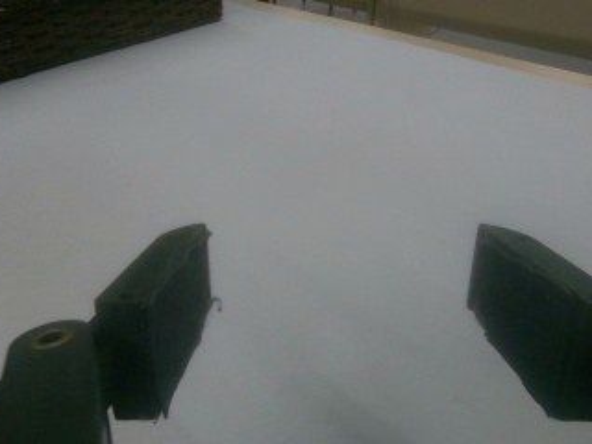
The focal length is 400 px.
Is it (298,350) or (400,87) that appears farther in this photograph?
(400,87)

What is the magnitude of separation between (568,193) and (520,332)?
0.195 m

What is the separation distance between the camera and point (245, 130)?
0.288 meters

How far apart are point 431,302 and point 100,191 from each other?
190 millimetres

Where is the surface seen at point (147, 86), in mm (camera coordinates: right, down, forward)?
(-127, -116, 344)

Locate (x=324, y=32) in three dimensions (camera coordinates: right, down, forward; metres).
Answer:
(0.033, -0.214, 0.452)

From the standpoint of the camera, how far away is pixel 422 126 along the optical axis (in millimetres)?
291

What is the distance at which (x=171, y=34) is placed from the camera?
0.443 meters

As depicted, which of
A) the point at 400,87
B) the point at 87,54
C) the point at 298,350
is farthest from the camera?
the point at 87,54

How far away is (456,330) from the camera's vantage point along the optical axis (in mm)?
162

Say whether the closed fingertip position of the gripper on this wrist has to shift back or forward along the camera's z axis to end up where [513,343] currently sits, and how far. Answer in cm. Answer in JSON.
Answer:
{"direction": "back", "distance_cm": 3.1}

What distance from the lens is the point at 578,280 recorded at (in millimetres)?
70

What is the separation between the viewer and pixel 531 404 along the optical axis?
0.456ft

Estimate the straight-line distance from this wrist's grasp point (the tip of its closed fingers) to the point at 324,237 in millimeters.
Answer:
93

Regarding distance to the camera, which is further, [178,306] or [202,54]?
[202,54]

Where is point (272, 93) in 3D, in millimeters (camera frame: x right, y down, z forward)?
(-19, -106, 333)

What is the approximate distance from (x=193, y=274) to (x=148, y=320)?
21mm

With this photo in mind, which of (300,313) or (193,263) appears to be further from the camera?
(300,313)

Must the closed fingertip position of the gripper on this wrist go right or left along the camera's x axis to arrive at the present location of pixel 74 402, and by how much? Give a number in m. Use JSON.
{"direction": "left", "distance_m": 0.039}

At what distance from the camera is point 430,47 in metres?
0.417

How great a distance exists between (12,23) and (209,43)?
171mm

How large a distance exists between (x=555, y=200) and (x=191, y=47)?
35.9 cm

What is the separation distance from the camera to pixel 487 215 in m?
0.217

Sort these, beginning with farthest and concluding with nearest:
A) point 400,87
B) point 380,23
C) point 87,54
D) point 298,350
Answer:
point 380,23 > point 87,54 > point 400,87 > point 298,350

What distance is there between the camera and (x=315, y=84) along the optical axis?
1.141 ft

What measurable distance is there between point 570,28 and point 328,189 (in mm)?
1543

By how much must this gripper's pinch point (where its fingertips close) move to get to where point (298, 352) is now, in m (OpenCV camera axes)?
(-0.010, 0.042, 0.044)
